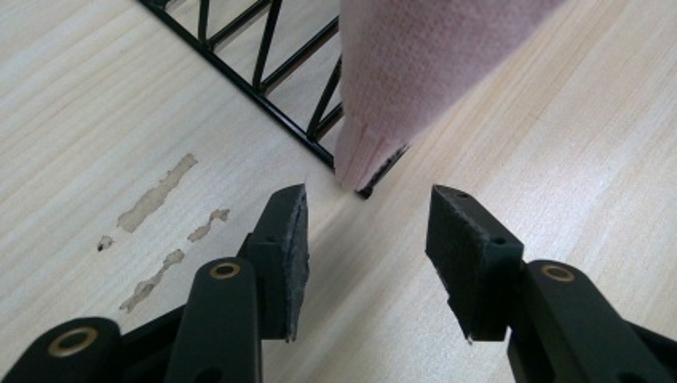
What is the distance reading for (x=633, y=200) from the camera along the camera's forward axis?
0.510ft

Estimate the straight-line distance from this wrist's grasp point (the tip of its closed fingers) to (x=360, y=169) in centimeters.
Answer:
1.5

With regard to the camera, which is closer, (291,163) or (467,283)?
(467,283)

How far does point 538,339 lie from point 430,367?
0.080m

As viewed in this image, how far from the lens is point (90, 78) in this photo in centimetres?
15.0

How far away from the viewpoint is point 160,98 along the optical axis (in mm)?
150

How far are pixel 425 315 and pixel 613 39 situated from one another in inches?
6.75

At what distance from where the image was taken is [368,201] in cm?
14.6

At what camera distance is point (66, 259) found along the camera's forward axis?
13.1cm

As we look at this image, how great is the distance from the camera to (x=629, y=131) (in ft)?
0.539

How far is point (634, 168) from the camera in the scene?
0.160m

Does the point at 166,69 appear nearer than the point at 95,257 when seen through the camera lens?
No

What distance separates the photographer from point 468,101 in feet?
0.531

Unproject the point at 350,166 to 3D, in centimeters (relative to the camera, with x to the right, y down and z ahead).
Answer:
(0.4, -0.9, 11.8)

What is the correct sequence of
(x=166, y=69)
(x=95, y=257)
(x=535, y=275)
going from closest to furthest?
(x=535, y=275) → (x=95, y=257) → (x=166, y=69)

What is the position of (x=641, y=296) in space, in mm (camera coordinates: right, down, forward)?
(128, 44, 145)

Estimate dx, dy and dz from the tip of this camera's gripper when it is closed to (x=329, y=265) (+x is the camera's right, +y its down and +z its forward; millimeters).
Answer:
(-13, 22, 25)

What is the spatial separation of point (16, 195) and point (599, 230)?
242mm

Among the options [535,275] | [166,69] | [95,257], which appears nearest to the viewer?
[535,275]

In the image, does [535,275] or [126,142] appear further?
[126,142]

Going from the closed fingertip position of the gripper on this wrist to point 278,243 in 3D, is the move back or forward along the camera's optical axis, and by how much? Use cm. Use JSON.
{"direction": "back", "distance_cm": 4.1}

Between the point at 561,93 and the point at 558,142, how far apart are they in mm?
27

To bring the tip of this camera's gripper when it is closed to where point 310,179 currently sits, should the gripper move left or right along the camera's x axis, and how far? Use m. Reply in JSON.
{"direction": "left", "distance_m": 0.021}

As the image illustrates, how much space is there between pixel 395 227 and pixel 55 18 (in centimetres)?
17.9

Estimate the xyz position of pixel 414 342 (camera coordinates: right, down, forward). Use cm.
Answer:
(2.9, 5.9, 13.4)

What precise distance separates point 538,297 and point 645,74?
180 millimetres

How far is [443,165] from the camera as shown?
153 mm
